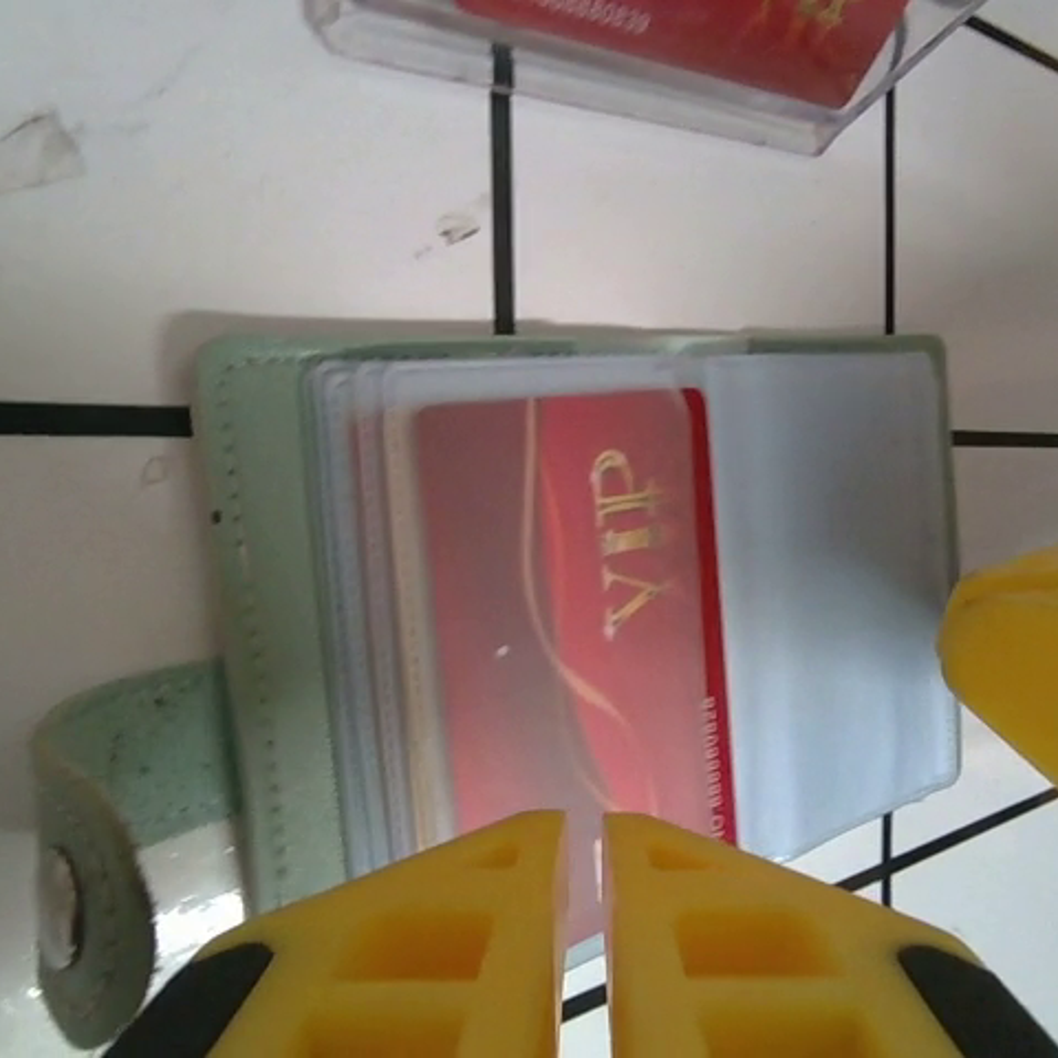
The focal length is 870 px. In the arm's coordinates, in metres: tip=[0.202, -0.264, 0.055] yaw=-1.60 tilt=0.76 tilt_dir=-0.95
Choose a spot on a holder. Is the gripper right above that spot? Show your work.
Holder: at (620, 54)
Spot straight below the gripper: (422, 767)
Offset right in the picture ≈ 0.033 m
Offset up in the picture ≈ 0.109 m
Picture right, in the arm's axes = (cos(yaw), sin(yaw)) = (cos(-1.60), sin(-1.60)) = (-0.029, -1.000)
Picture up, in the arm's axes = (-sin(yaw), cos(yaw)) = (1.000, -0.029)
Move = offset right × picture right + offset up × picture up = 0.033 × (-0.029, -1.000) + 0.109 × (1.000, -0.029) = (0.108, -0.036) m
Target = tip + move = (0.202, -0.264) + (0.108, -0.036) = (0.310, -0.300) m
Length of the move = √(0.108² + (-0.036)²) = 0.114 m
Lined up (within 0.02 m)? 0.114 ≥ 0.02, so no
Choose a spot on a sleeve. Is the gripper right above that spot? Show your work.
Sleeve: at (556, 618)
Spot straight below the gripper: (422, 767)
Offset right in the picture ≈ 0.021 m
Offset up in the picture ≈ 0.020 m
Picture right, in the arm's axes = (cos(yaw), sin(yaw)) = (cos(-1.60), sin(-1.60)) = (-0.029, -1.000)
Picture up, in the arm's axes = (-sin(yaw), cos(yaw)) = (1.000, -0.029)
Move = offset right × picture right + offset up × picture up = 0.021 × (-0.029, -1.000) + 0.020 × (1.000, -0.029) = (0.019, -0.022) m
Target = tip + move = (0.202, -0.264) + (0.019, -0.022) = (0.221, -0.286) m
Length of the move = √(0.019² + (-0.022)²) = 0.029 m
Lined up (within 0.02 m)? 0.029 ≥ 0.02, so no
